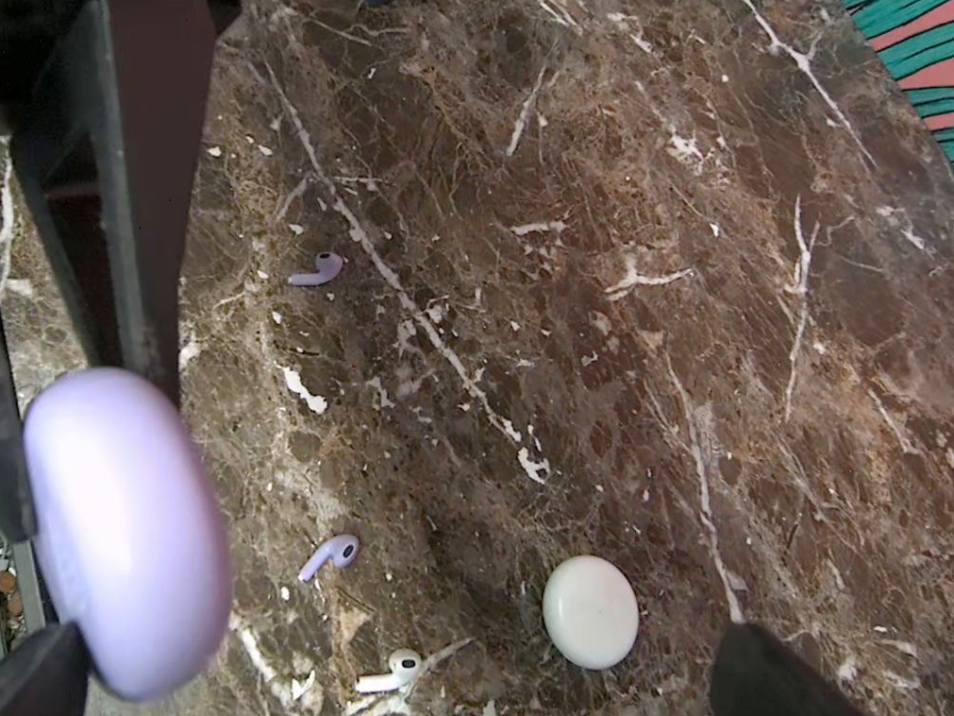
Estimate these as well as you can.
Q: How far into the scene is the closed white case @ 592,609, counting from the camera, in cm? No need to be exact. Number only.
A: 32
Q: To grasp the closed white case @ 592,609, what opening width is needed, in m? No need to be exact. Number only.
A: 0.05
